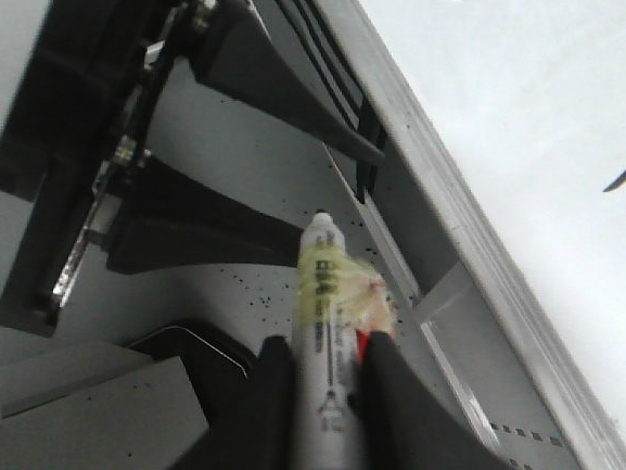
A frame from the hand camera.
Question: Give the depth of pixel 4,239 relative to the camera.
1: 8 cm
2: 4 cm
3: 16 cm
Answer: 3

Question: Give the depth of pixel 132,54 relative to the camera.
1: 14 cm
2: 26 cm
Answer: 1

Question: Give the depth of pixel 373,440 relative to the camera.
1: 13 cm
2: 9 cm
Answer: 2

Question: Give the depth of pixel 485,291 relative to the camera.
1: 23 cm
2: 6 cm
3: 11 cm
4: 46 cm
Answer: 1

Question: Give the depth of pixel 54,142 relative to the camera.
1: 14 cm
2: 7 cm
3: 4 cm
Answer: 1

